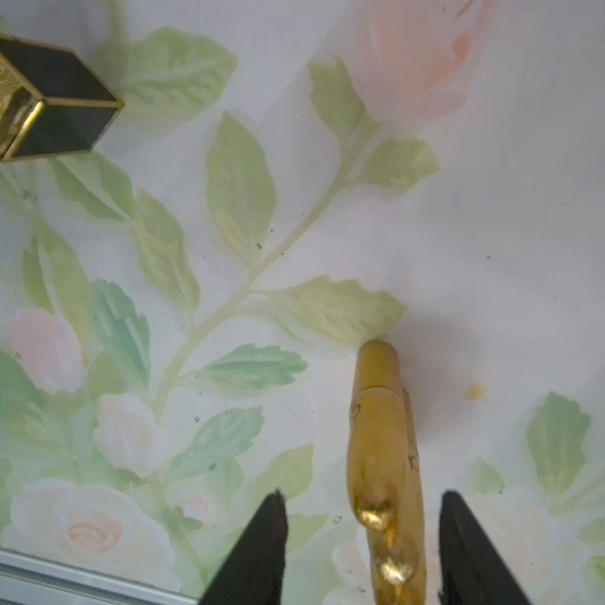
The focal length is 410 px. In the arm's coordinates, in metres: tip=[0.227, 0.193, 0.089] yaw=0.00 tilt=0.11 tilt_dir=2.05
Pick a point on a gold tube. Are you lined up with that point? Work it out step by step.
Gold tube: pixel (378, 444)
Spot straight below the gripper: (369, 412)
Gap right in the picture ≈ 0.003 m
Gap up in the picture ≈ -0.004 m
Picture right, in the arm's axes = (cos(yaw), sin(yaw)) = (cos(0.00), sin(0.00)) = (1.000, 0.000)
Picture up, in the arm's axes = (-sin(yaw), cos(yaw)) = (0.000, 1.000)
Move = gap right * picture right + gap up * picture up = 0.003 * (1.000, 0.000) + (-0.004) * (0.000, 1.000) = (0.003, -0.004) m
Target = tip + move = (0.227, 0.193) + (0.003, -0.004) = (0.230, 0.189) m
Distance to move = sqrt(0.003^2 + (-0.004)^2) = 0.005 m
Lined up (within 0.02 m)? 0.005 < 0.02, so yes
